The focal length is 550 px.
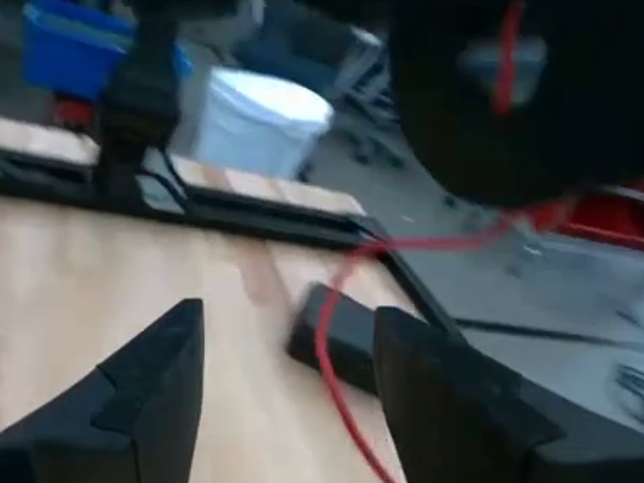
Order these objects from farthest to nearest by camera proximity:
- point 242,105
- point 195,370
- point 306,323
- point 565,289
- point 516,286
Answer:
1. point 565,289
2. point 516,286
3. point 242,105
4. point 306,323
5. point 195,370

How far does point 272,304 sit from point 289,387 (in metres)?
0.108

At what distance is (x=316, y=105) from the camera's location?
1.870 meters

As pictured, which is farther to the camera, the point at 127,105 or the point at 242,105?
the point at 242,105

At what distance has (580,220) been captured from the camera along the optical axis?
10.045 ft

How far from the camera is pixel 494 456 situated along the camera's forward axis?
0.070 m

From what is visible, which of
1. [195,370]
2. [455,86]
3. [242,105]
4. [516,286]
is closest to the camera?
[195,370]

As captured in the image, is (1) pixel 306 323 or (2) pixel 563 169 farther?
(1) pixel 306 323

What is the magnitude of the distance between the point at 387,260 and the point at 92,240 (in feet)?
1.269

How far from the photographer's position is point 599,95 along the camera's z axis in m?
0.109

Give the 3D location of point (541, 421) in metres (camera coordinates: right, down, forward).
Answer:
(0.025, 0.021, 0.068)

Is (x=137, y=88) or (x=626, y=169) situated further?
(x=137, y=88)

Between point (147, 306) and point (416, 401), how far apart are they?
0.421 metres

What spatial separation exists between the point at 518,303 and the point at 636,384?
0.556 m

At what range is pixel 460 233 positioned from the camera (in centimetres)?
323.4

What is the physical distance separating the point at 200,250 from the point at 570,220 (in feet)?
9.259

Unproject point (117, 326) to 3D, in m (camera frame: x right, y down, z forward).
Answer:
(-0.170, 0.071, 0.437)

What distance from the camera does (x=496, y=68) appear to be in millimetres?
126

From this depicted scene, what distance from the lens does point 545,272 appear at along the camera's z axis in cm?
326.4

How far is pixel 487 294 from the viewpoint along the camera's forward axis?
105.49 inches

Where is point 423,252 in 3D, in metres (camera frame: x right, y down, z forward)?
(0.480, 0.052, 2.779)

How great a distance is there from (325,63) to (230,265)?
244.1cm

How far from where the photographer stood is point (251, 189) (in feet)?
2.426
